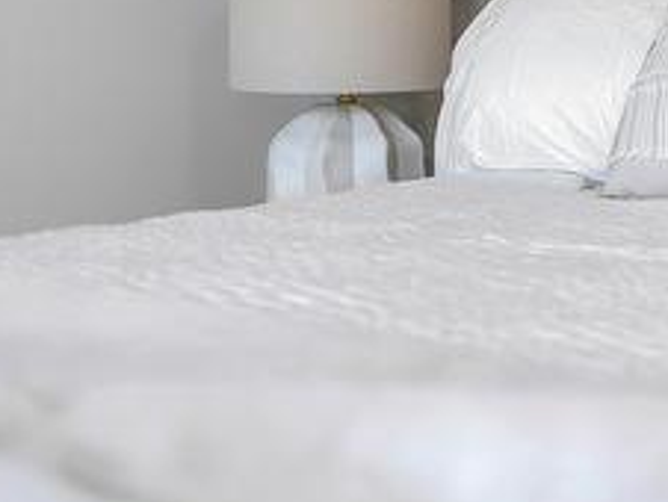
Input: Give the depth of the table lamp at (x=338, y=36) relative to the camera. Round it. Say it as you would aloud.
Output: Three hundred thirty-three centimetres.
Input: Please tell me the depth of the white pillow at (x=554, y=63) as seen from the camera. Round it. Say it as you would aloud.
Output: Two hundred eighty-nine centimetres.
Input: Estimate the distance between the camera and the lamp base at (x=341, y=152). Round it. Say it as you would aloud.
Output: Three hundred thirty-eight centimetres.
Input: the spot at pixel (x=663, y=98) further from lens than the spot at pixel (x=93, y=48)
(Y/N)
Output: N.
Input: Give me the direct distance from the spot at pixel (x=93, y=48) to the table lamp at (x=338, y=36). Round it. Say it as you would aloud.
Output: Fifty-two centimetres.
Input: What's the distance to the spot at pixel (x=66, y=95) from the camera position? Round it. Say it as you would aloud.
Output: Three hundred fifty-nine centimetres.
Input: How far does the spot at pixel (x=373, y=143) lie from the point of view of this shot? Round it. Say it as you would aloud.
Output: Three hundred forty centimetres.
